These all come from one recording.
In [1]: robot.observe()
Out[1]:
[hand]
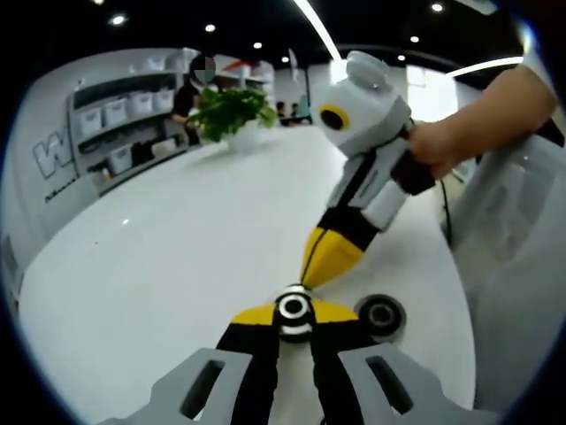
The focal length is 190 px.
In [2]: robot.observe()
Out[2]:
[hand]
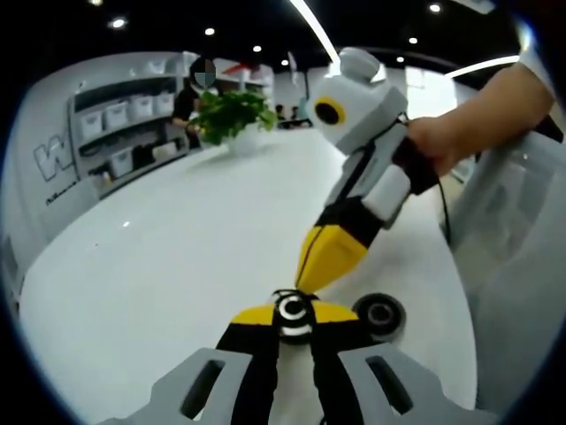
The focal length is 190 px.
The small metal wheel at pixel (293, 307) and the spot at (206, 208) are 26.5 cm apart.
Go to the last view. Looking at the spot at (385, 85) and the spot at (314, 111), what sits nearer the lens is the spot at (385, 85).
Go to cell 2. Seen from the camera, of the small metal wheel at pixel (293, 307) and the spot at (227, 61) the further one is the spot at (227, 61).
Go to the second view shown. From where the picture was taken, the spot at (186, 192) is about 42.0 cm away.
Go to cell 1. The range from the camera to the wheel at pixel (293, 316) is 10.8 cm.
